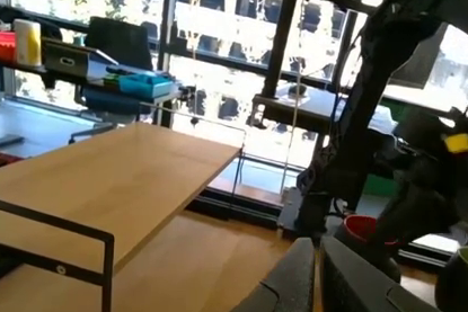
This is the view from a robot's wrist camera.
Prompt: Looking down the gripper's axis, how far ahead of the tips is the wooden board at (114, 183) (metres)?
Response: 0.301

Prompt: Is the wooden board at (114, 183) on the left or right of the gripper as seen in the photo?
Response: left

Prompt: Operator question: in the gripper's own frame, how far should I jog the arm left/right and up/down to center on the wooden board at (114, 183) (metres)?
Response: left by 0.203, then down by 0.084

